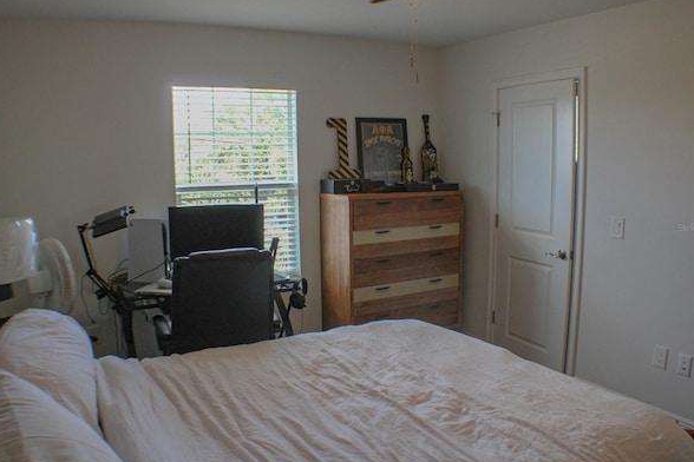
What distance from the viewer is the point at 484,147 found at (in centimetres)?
408

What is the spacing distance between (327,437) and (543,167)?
2.70m

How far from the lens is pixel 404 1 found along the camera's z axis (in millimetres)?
3020

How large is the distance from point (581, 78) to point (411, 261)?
5.50 ft

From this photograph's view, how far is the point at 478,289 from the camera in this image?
4.26m

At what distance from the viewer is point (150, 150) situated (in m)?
3.50

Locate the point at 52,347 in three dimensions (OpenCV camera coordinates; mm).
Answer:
(-939, 370, 1665)

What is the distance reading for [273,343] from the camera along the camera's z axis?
7.66 ft

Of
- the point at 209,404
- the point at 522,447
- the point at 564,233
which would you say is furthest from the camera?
the point at 564,233

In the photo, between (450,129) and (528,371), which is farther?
(450,129)

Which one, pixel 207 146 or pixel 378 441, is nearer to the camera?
pixel 378 441

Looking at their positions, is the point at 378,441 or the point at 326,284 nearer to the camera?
the point at 378,441

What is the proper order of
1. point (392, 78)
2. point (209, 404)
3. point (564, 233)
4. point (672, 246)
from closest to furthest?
point (209, 404), point (672, 246), point (564, 233), point (392, 78)

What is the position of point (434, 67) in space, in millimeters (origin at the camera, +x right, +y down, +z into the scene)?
(747, -1390, 4455)

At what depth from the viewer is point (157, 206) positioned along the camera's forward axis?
3.55m

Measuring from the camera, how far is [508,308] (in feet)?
13.1

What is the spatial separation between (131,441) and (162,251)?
6.55 ft

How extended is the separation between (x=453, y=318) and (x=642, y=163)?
1.82 m

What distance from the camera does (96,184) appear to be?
3.39 metres

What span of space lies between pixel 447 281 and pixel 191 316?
2.24 m

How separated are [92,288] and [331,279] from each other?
1.63 meters

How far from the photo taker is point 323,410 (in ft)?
5.66

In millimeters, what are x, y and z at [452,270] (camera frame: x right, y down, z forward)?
(834, 312, 4151)
